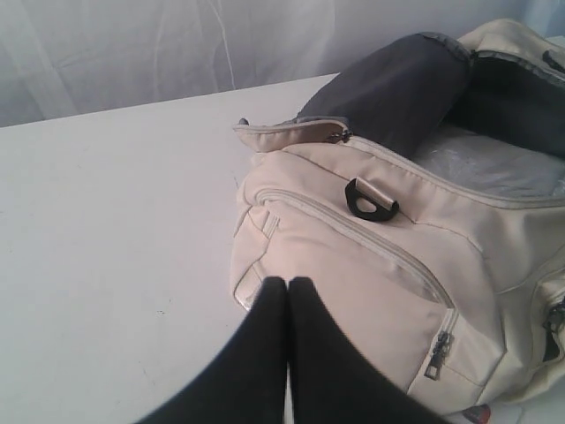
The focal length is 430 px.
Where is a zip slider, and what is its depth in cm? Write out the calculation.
Pixel: (440, 351)
Edge pixels: (430, 378), (447, 332)
Size in the image = sqrt((447 - 430)**2 + (378 - 332)**2) = 49 px
True size ~ 4.4 cm
Distance from the camera = focal length * true size / size in the image = 430 * 4.4 / 49 = 38.6 cm
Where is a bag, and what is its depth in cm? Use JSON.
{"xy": [436, 265], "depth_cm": 32.4}
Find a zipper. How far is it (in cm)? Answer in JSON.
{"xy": [346, 227], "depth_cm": 34.7}
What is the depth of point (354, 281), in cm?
40.6
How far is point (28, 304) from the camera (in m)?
0.52
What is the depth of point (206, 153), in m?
0.72
